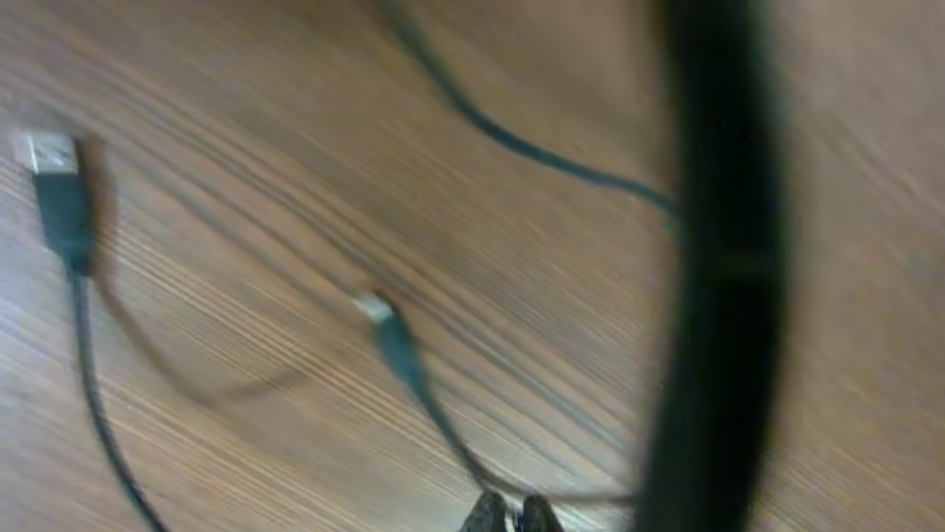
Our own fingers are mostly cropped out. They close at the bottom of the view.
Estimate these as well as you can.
How much farther forward along the approach axis is the metal connector at (46, 149) than the fingertips?
Approx. 13.2 cm

Gripper needs to face the metal connector at (46, 149). What's the shift across and up/down?
Left by 16.8 cm / up by 4.1 cm

